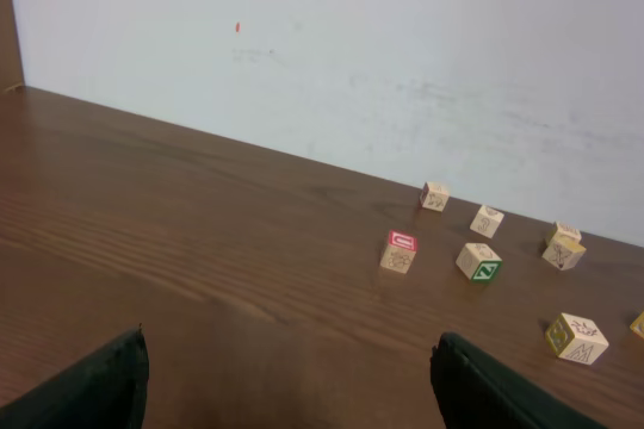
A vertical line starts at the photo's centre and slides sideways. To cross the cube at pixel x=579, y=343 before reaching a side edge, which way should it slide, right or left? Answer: right
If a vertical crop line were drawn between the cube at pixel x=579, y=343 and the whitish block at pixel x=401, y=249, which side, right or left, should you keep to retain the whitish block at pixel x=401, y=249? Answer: left
